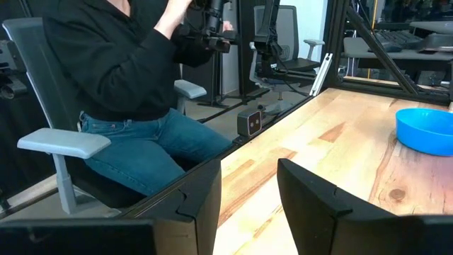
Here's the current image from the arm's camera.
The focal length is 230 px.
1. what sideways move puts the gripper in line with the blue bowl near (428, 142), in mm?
Around 325 mm right.
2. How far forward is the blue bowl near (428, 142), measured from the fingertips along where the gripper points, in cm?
Roughly 25.7 cm ahead of the tips.
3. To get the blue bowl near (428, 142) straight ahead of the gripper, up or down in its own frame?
It's down.
